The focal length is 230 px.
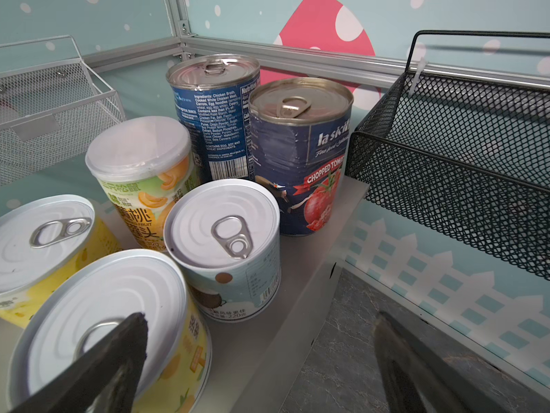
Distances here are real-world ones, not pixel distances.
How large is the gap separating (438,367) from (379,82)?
355mm

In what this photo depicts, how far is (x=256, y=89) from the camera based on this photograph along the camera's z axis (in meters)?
0.18

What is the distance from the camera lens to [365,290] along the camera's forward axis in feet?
1.84

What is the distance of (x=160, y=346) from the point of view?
100 mm

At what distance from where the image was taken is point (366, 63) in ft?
1.10

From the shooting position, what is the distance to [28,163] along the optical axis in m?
0.33

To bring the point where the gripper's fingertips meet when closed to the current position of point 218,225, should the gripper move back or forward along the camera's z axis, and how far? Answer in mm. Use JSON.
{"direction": "forward", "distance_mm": 52}

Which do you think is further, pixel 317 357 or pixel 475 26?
pixel 317 357

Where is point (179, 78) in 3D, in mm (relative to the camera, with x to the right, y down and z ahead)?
(-82, -101, 187)

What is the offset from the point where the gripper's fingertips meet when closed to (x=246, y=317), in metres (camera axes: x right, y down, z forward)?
(-0.013, 0.026, 0.069)

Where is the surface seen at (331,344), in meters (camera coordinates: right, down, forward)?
(0.110, 0.257, 0.481)

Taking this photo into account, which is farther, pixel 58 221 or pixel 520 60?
pixel 520 60

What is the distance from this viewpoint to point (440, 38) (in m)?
0.30

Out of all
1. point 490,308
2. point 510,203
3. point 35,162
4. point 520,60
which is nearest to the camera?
point 510,203

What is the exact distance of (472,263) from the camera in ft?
1.42

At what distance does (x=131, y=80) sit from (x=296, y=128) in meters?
0.56

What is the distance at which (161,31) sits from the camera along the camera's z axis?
52.9 centimetres

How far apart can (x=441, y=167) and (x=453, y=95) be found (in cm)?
15.7

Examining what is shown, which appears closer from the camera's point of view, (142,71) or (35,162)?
(35,162)

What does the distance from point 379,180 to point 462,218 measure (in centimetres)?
7.8

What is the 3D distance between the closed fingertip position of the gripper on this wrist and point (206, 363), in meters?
0.07

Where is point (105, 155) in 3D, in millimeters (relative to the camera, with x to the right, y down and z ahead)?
(-121, -34, 155)

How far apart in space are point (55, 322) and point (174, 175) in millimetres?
100

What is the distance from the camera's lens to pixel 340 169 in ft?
0.63

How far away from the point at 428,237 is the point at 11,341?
1.853ft

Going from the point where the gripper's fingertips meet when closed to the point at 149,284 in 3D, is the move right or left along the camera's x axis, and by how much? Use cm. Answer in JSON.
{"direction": "left", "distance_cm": 5.9}

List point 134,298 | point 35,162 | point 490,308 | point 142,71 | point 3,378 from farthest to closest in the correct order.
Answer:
point 142,71
point 490,308
point 35,162
point 3,378
point 134,298
